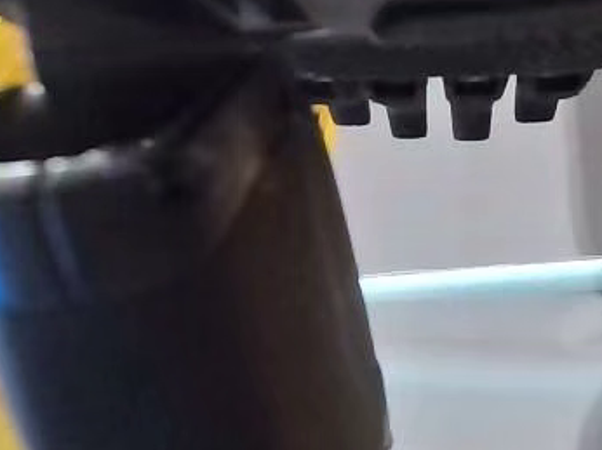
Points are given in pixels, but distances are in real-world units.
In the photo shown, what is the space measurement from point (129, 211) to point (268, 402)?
2.6 centimetres

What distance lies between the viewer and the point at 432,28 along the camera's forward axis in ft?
0.20

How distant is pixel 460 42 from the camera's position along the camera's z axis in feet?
0.21

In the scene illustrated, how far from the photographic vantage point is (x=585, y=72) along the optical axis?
0.294ft

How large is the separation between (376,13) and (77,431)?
0.178 ft

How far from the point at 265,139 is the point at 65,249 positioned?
21mm

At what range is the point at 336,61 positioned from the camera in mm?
74

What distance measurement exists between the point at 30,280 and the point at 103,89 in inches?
0.82

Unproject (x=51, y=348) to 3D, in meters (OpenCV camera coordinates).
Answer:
(-0.023, 0.011, 0.055)

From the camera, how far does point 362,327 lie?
72 mm

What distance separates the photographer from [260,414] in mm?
60

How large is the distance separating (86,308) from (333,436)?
0.111ft

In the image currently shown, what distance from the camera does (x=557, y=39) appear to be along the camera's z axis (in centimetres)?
6.4

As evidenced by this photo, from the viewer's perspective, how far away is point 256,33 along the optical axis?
0.196 feet

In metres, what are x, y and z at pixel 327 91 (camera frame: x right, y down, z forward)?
(0.006, -0.027, 0.107)

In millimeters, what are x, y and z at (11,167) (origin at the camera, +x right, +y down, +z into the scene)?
(-25, -5, 50)

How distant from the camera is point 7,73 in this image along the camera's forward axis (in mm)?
187
